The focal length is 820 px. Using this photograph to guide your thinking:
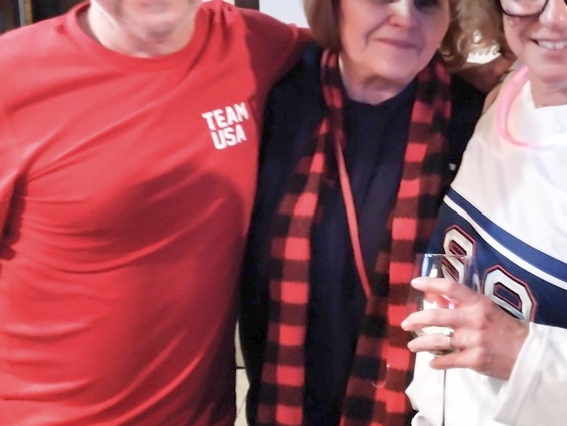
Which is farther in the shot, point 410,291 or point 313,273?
point 313,273

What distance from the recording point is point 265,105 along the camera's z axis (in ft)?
4.56

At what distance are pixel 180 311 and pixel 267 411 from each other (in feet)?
0.75

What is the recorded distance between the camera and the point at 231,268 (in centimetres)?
132

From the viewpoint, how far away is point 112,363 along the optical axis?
1278 millimetres

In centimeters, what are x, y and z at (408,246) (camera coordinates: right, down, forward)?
(19, 5, 121)

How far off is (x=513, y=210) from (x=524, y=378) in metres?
0.23

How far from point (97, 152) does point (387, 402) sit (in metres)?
0.57

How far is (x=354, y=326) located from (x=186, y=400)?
0.28 m

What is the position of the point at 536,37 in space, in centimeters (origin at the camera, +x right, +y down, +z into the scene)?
(34, -24, 107)

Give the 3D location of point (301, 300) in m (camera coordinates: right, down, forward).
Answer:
(0.03, 0.13, 1.27)

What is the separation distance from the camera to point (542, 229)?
1043 mm

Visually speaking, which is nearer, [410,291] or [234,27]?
[410,291]

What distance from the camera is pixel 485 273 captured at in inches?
43.4

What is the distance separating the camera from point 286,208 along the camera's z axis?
50.7 inches

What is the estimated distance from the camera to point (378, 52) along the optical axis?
1278mm

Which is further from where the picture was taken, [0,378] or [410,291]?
[0,378]

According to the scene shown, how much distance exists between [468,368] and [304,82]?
595 millimetres

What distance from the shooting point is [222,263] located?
1.30 m

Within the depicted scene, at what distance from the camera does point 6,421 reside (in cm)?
134

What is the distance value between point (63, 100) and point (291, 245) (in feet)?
1.28
